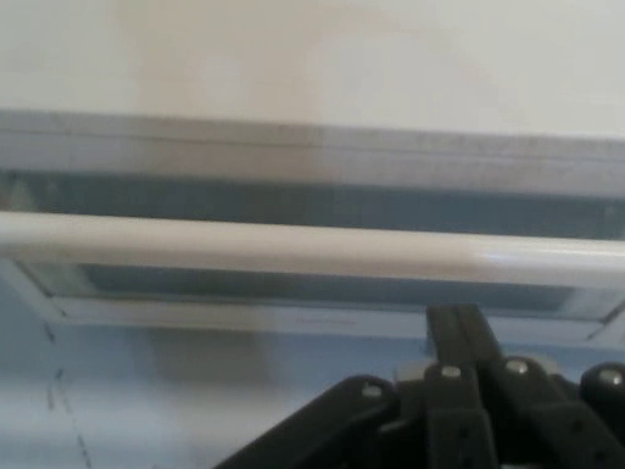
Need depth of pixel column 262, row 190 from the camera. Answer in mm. It's 354 mm away.
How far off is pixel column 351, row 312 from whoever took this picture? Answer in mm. 527 mm, roughly.
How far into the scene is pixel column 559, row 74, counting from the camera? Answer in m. Maybe 0.318 m.
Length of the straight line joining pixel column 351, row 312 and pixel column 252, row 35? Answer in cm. roughly 25.4 cm
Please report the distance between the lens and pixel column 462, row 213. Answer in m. Maybe 0.367 m.
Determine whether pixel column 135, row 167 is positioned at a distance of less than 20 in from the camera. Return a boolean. true
